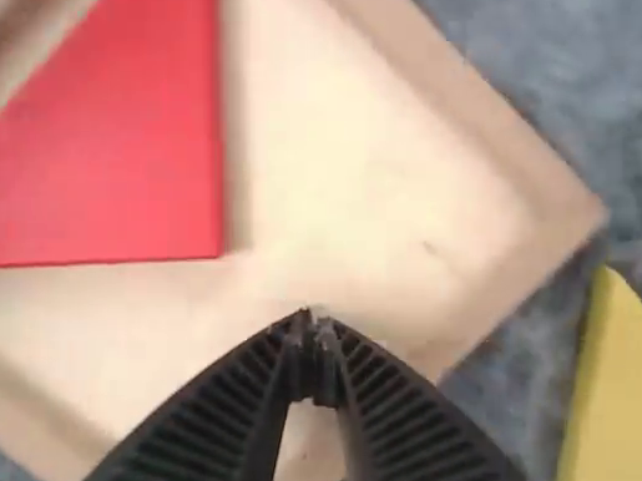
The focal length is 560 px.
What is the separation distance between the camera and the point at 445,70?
11.2 centimetres

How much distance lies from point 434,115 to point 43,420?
0.338 ft

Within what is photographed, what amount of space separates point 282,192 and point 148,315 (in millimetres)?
39

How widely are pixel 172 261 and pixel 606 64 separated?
99 mm

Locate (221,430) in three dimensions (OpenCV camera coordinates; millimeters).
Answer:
(-16, 30, 91)

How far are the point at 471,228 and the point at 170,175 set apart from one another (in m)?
0.063

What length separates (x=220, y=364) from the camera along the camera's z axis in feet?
0.337

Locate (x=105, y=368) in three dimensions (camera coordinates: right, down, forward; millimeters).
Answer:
(-46, 27, 124)

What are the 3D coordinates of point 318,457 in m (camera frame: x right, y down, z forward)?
(0.000, 0.046, 0.120)

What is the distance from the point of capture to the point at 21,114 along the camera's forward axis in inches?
4.50

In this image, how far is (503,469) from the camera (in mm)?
83

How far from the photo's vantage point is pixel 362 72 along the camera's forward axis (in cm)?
11.4

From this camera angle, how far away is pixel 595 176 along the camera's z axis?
0.119 meters

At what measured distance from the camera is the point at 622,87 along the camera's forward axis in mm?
116

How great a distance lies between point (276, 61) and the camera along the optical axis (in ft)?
0.376

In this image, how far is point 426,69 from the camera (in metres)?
0.112

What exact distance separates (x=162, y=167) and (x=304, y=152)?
2.9 cm

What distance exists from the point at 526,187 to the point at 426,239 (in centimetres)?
2.3
